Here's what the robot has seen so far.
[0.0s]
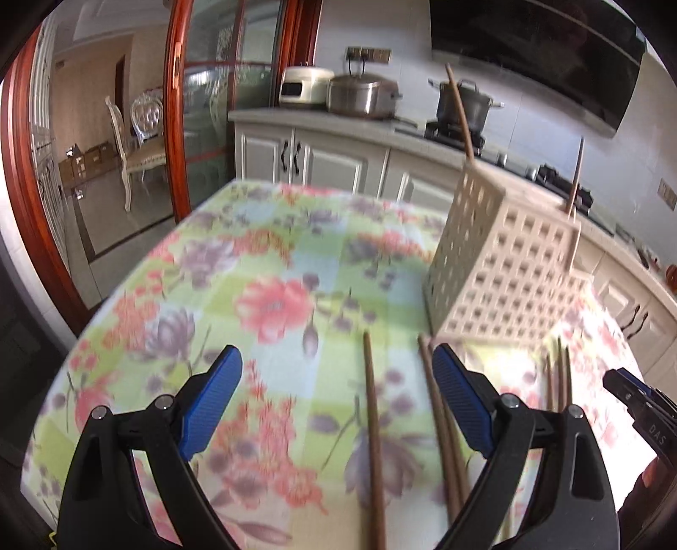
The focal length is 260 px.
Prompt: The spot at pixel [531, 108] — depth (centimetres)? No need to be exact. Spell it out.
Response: seventy-four centimetres

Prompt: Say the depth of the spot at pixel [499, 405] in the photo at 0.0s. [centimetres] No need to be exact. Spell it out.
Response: seven centimetres

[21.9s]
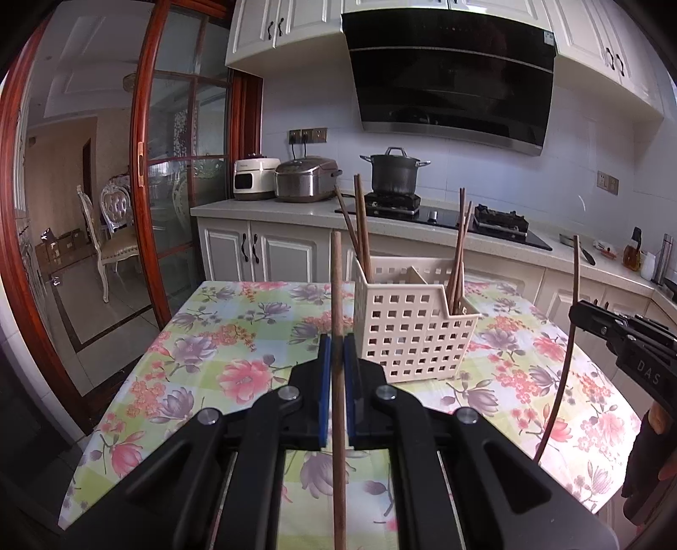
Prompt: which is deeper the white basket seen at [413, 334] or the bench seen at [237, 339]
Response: the bench

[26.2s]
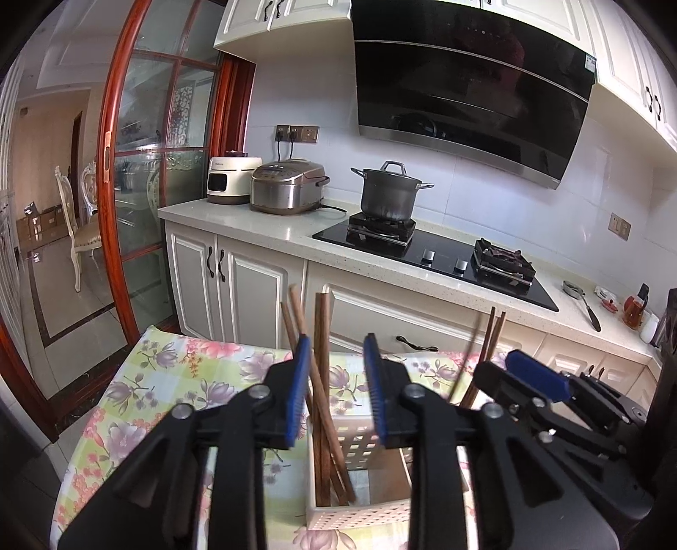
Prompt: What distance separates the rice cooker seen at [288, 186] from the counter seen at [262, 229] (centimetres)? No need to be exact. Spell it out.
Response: twenty-two centimetres

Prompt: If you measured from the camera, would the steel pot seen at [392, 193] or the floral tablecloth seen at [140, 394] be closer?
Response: the floral tablecloth

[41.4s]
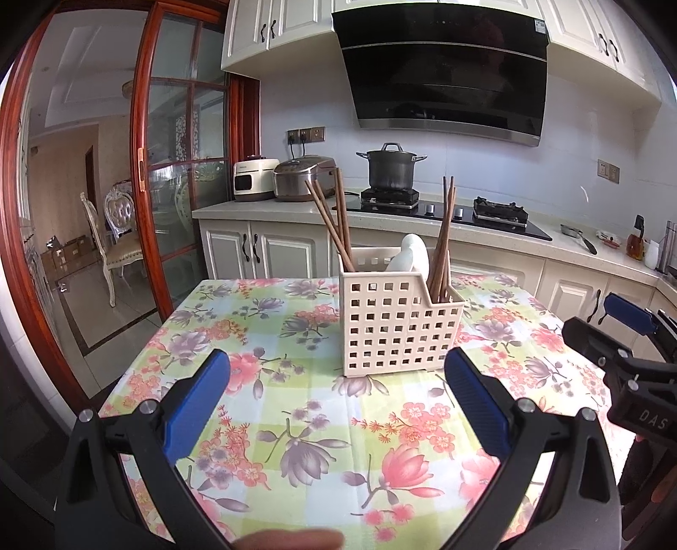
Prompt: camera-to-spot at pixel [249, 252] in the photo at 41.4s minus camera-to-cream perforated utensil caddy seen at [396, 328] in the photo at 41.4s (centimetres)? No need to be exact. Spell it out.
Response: eighty-three centimetres

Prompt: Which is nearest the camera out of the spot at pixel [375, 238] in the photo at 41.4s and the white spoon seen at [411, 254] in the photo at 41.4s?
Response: the white spoon seen at [411, 254] in the photo at 41.4s

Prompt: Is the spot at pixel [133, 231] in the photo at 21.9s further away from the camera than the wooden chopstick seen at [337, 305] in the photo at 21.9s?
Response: yes

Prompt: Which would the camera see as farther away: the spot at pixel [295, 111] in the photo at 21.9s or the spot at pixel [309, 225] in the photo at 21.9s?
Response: the spot at pixel [295, 111] in the photo at 21.9s

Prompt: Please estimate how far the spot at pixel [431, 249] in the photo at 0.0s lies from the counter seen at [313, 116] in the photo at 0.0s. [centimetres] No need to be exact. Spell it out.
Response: seventy-four centimetres

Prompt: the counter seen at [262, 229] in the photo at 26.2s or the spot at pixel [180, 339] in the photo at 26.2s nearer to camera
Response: the spot at pixel [180, 339] in the photo at 26.2s

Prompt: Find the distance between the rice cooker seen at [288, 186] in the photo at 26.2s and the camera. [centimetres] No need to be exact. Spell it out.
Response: ninety-three centimetres

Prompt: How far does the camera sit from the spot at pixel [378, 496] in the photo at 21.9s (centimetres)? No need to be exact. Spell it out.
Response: eighteen centimetres

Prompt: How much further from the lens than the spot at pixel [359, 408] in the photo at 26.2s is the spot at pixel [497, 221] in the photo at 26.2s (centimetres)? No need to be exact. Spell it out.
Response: sixty-three centimetres

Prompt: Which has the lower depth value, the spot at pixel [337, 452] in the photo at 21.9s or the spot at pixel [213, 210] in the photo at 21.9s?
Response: the spot at pixel [337, 452] in the photo at 21.9s

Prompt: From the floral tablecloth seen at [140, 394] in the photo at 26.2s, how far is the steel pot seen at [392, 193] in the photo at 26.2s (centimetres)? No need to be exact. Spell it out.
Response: eighty-five centimetres

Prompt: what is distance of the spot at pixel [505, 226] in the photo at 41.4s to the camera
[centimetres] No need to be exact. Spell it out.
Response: seventy-eight centimetres

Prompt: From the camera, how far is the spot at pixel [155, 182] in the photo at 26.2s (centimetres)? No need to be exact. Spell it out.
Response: one hundred three centimetres

